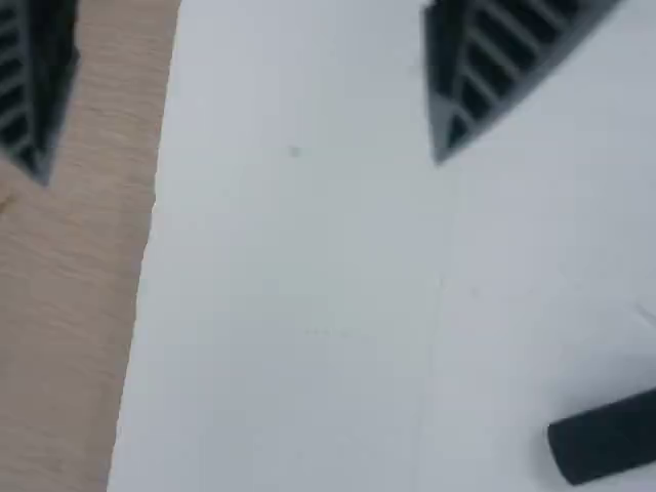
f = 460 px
By my estimate, point 200,309 is 260 millimeters from the camera.
